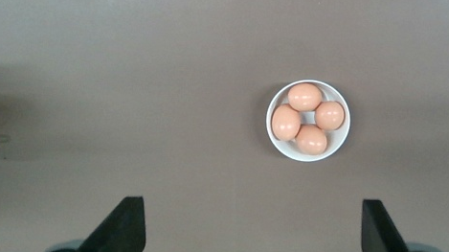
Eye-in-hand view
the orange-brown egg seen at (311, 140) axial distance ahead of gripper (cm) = 36.6
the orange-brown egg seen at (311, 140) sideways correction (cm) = right: 5.9
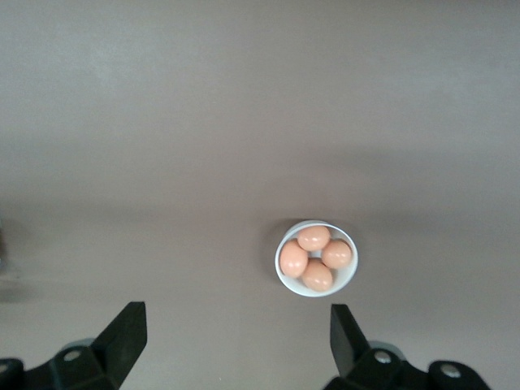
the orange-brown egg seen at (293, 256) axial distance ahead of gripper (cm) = 29.8
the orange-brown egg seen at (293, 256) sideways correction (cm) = right: 6.1
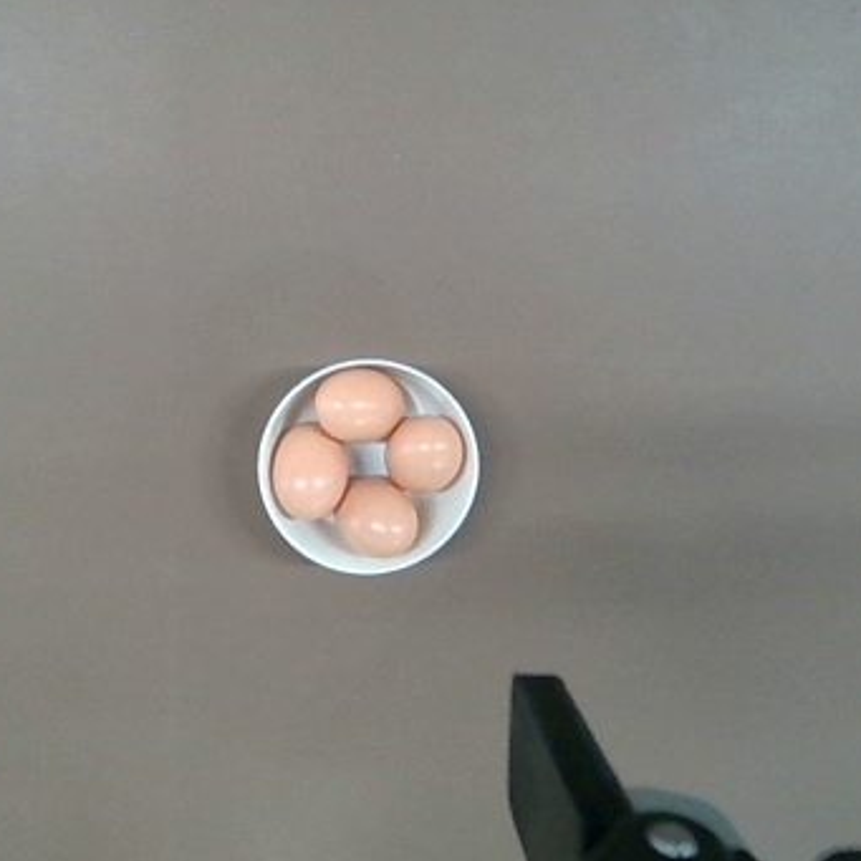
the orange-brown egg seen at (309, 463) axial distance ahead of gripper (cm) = 37.0
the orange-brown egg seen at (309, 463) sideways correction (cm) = right: 2.1
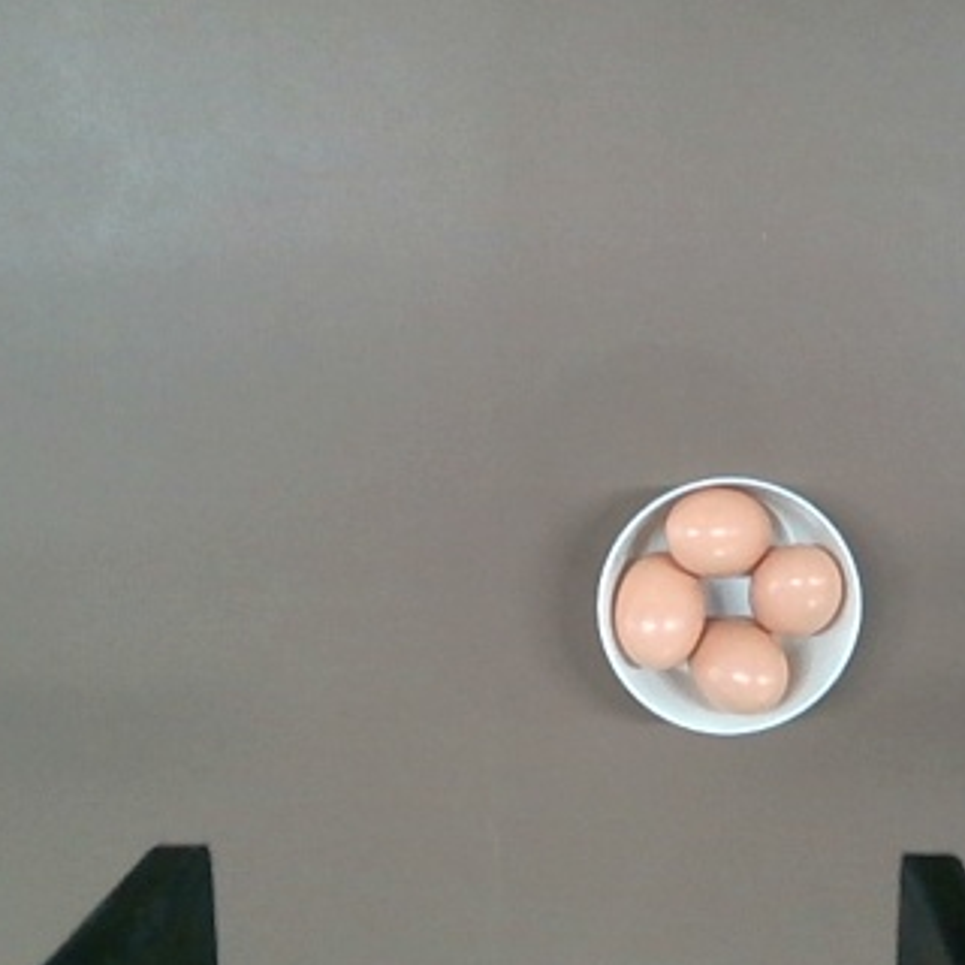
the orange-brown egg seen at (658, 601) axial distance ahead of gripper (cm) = 36.9
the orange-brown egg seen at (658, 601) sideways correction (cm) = right: 2.1
